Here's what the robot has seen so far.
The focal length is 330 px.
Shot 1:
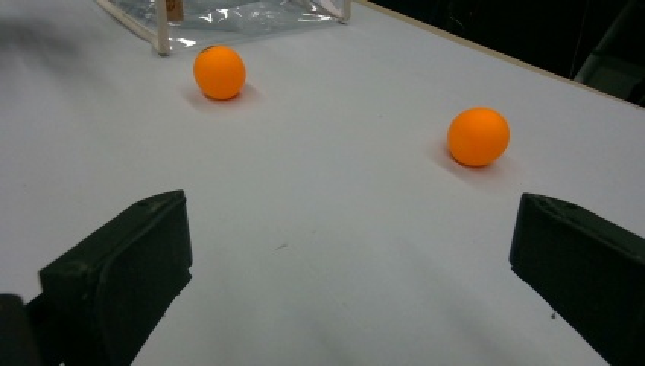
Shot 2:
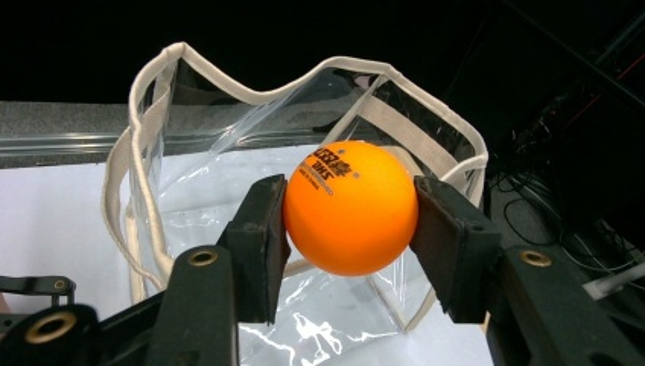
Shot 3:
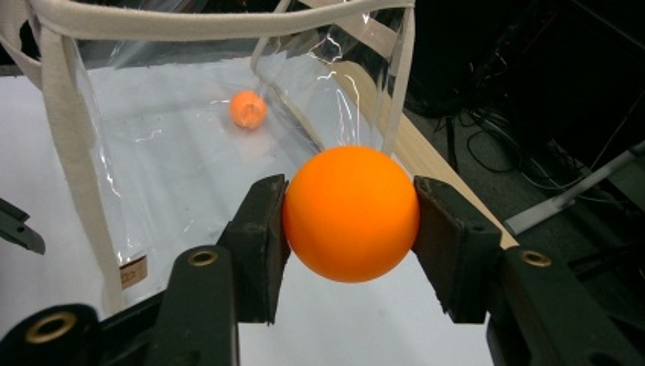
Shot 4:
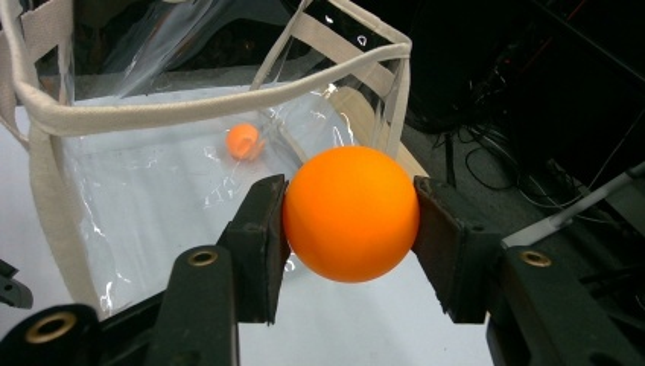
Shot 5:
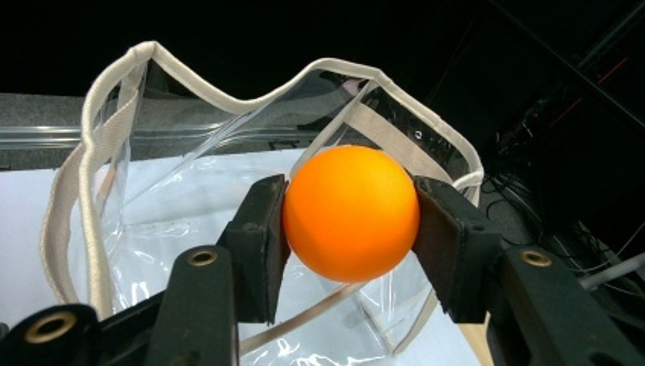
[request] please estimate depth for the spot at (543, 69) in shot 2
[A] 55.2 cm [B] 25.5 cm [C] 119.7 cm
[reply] C
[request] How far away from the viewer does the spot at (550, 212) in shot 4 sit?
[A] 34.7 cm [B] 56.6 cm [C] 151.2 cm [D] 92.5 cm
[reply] C
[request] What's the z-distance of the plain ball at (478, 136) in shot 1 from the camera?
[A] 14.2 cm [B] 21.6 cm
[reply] B
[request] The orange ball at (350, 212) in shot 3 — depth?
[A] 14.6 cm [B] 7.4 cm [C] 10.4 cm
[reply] B
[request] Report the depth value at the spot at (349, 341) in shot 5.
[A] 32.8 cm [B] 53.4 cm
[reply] A
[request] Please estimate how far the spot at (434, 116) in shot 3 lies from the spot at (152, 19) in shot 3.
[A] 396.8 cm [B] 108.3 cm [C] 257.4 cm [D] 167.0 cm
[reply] D
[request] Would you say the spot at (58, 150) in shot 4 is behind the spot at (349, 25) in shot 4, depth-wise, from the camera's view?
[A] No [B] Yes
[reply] A
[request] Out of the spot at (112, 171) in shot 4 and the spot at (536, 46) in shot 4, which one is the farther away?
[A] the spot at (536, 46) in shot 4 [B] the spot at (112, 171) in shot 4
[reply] A
